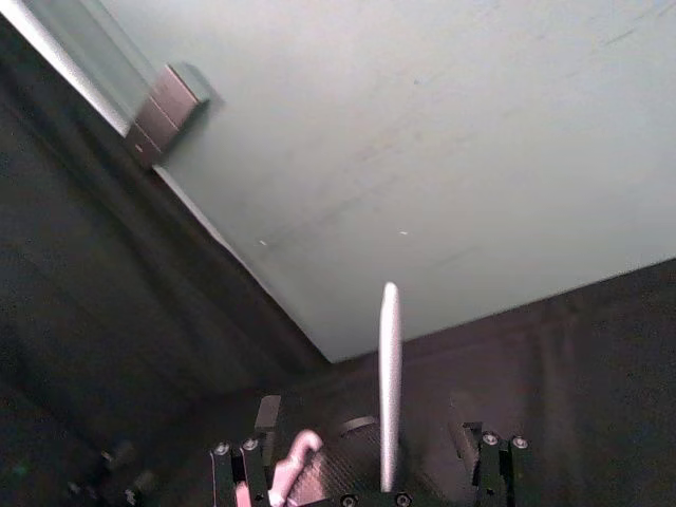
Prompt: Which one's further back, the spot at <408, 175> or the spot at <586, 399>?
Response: The spot at <408, 175>

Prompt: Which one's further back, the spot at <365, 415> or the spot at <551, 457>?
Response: The spot at <365, 415>

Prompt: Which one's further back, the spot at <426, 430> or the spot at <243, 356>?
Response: The spot at <243, 356>

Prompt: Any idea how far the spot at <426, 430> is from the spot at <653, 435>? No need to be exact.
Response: 18 cm

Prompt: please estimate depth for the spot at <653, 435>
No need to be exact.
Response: 26 cm

